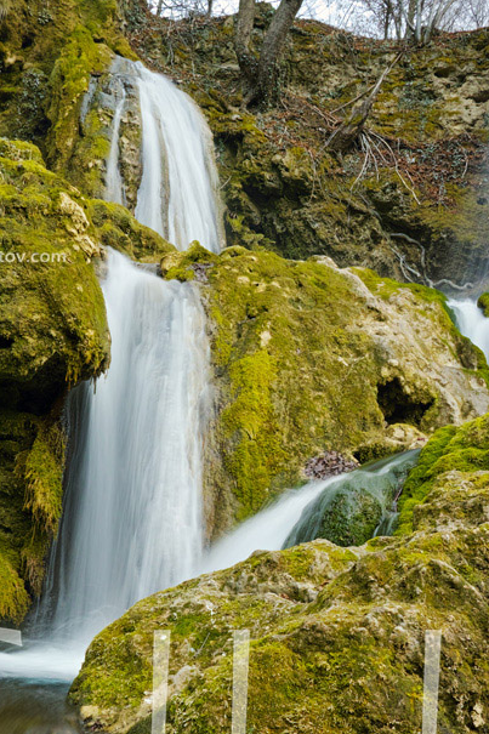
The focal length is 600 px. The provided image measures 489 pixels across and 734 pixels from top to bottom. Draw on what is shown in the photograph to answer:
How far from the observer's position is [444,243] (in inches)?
621

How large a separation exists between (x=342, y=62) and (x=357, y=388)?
1596cm

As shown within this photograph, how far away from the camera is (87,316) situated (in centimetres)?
561

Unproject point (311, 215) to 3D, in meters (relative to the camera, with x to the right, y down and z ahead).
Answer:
(1.54, -3.44, 14.13)

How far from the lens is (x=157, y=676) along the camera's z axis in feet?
8.28

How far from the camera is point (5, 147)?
7.19 metres

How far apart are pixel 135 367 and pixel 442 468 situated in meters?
3.85

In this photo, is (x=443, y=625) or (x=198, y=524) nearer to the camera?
(x=443, y=625)

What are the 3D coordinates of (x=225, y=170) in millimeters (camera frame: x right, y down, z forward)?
(-438, -4513, 14446)

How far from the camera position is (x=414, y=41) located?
21.3 m

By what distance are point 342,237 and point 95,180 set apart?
18.9 ft

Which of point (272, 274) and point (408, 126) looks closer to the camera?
point (272, 274)

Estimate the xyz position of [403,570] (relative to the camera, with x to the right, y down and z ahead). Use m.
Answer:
(0.62, 0.79, 2.24)

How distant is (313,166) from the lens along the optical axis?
14250mm

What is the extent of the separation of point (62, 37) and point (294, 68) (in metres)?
7.47

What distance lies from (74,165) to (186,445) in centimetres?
789

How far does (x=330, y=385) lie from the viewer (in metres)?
7.41

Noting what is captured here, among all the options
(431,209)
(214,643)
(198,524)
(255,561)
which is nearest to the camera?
(214,643)

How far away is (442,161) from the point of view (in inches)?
678

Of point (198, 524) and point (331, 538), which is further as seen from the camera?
point (198, 524)

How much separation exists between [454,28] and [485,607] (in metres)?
31.9

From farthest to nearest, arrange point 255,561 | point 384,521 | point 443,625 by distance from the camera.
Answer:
point 384,521
point 255,561
point 443,625

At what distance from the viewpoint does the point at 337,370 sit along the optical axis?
7.57m
